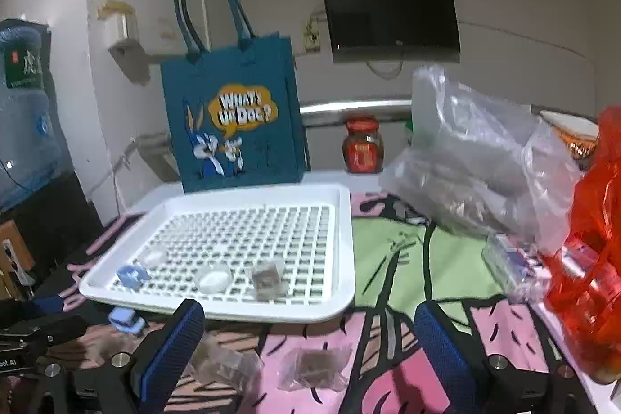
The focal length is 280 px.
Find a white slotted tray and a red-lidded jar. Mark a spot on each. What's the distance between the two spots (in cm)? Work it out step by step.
White slotted tray: pixel (302, 224), depth ≈ 36.3 cm
Red-lidded jar: pixel (362, 145), depth ≈ 50.9 cm
Gap in the image plane ≈ 18.9 cm
Depth gap = 50.9 − 36.3 = 14.6 cm
Straight-line distance = √(gap in the image plane² + depth gap²) = √(18.9² + 14.6²) = 23.9 cm
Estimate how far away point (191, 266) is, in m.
0.304
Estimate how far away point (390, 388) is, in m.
0.164
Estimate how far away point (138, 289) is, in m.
0.267
